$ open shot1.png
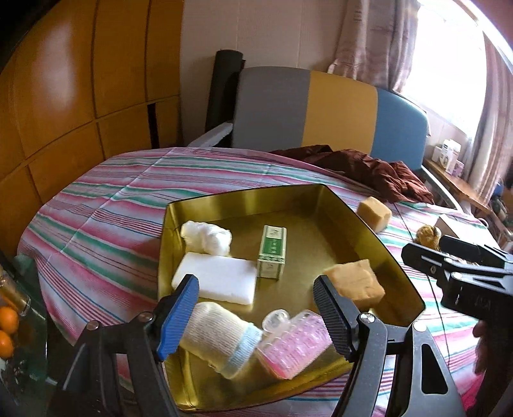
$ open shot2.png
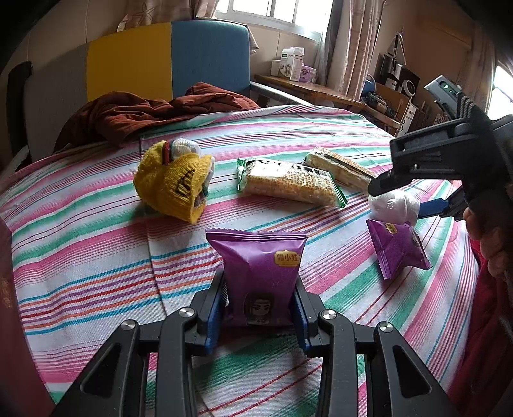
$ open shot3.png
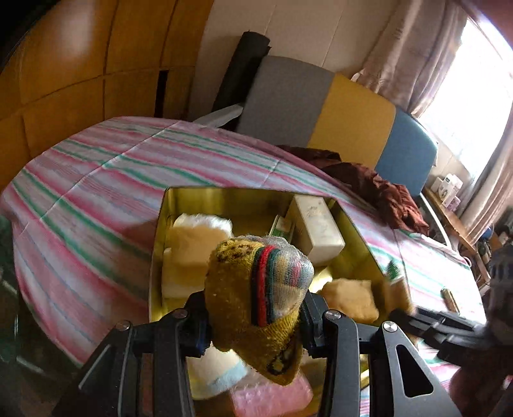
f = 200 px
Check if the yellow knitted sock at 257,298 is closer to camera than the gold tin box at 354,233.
yes
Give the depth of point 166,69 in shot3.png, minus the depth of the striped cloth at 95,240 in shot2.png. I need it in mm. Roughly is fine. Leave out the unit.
628
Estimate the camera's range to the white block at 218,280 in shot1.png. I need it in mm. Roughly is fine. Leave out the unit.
220
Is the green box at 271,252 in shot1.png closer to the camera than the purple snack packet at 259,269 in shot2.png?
no
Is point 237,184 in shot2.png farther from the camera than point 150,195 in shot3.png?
no
